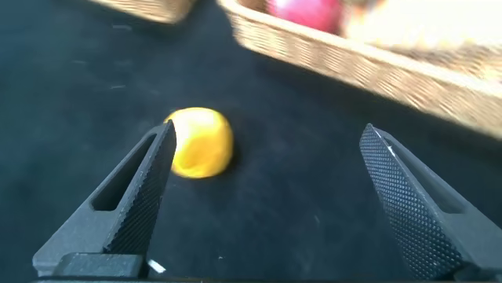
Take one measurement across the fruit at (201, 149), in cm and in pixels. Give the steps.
Physical span: about 6.9 cm
Endpoints: (195, 107), (206, 177)
Span in the image = sqrt((206 - 195)^2 + (177 - 107)^2) = 71 px
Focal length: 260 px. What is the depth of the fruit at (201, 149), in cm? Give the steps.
Distance from the camera = focal length * physical span / span in the image = 260 * 6.9 / 71 = 25.3 cm
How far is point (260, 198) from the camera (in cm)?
26.8
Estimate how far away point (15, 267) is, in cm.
32.7
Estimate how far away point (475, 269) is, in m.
0.065
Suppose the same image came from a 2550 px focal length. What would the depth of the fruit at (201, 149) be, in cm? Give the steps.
Distance from the camera = focal length * physical span / span in the image = 2550 * 6.9 / 71 = 247.8 cm
